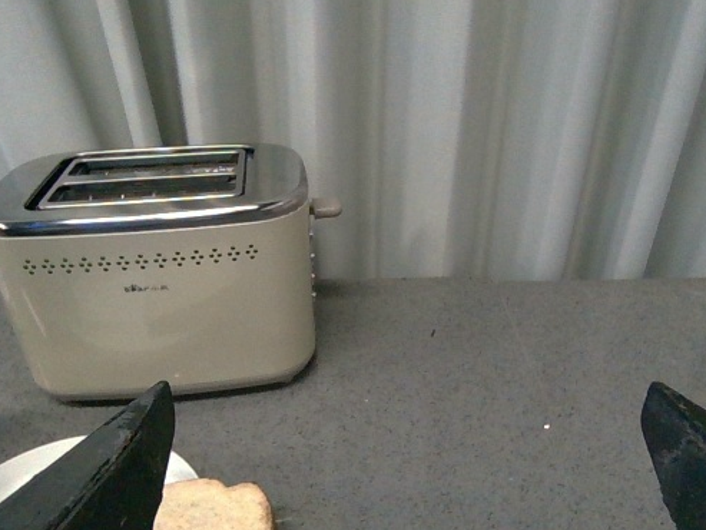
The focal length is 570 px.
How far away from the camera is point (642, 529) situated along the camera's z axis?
38.9 centimetres

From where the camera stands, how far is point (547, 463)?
1.441 ft

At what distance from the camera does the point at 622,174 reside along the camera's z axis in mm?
652

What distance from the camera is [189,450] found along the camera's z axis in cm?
45.3

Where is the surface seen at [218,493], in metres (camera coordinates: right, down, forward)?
(-0.090, 0.152, 0.376)

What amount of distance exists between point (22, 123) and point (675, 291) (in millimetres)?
736

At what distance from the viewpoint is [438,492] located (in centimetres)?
41.7

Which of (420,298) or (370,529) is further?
(420,298)

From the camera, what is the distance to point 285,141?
63.6cm

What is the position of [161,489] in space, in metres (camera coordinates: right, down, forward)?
(-0.032, 0.037, 0.093)

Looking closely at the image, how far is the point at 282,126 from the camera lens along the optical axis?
25.00 inches

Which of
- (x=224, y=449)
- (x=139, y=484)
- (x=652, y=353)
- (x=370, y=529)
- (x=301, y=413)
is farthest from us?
(x=652, y=353)

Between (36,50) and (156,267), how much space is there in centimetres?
28.4

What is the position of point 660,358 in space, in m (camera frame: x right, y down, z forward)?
(0.299, 0.091, 0.551)

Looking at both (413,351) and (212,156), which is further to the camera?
(413,351)

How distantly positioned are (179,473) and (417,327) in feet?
0.915

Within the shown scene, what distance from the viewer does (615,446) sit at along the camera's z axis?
0.453 metres

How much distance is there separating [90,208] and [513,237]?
1.571 ft

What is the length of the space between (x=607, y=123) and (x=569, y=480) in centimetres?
39.0

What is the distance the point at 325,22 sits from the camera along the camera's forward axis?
0.546m

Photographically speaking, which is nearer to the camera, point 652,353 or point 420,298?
point 652,353

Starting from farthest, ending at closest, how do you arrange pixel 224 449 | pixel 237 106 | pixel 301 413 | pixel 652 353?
1. pixel 237 106
2. pixel 652 353
3. pixel 301 413
4. pixel 224 449

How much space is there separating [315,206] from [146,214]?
0.164 meters
